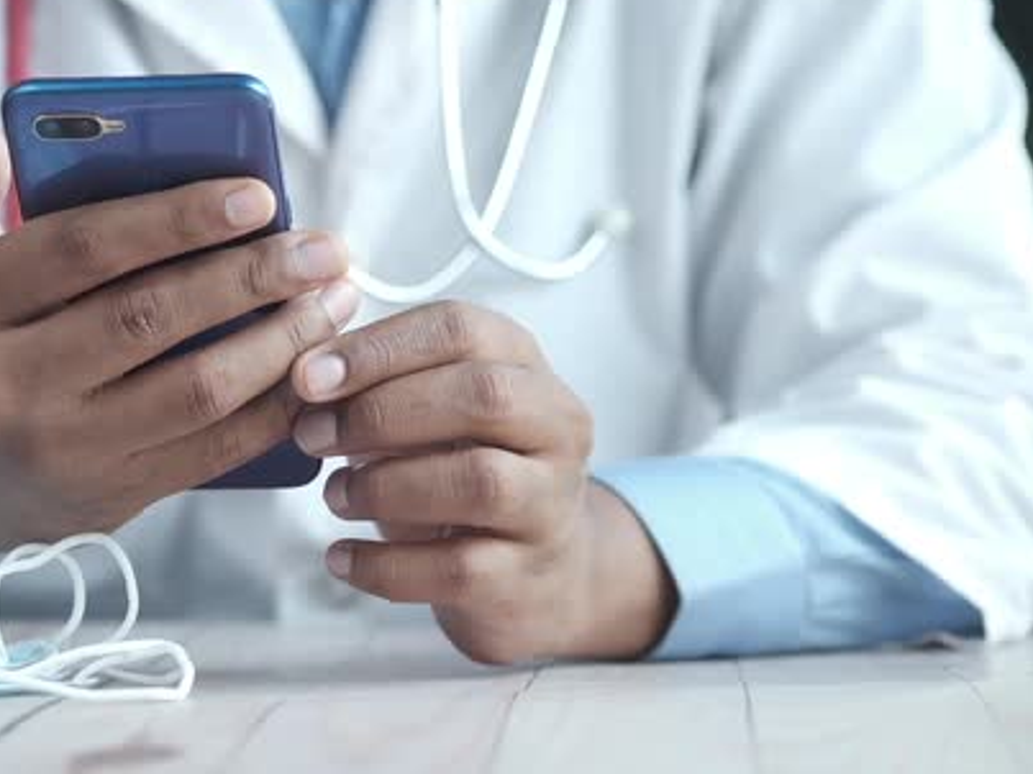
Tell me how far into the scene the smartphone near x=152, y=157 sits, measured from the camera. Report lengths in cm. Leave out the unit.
84.5
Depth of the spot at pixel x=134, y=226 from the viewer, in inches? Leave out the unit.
33.0
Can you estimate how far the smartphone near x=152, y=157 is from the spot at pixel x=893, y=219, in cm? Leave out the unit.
34.8
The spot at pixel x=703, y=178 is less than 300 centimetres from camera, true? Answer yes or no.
yes
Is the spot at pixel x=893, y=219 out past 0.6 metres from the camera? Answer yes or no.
yes
